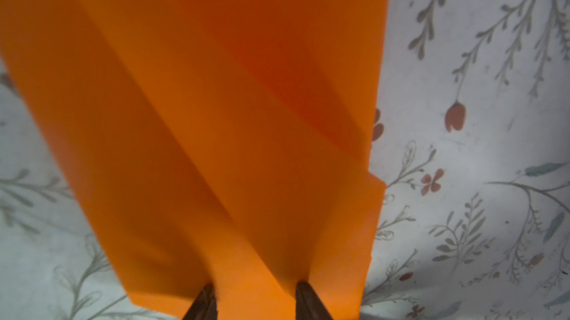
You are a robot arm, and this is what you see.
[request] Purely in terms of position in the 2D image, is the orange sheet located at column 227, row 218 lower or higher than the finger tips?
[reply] The orange sheet located at column 227, row 218 is higher in the 2D image.
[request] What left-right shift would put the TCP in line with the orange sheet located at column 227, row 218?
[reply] Best guess: 1 centimetre left.
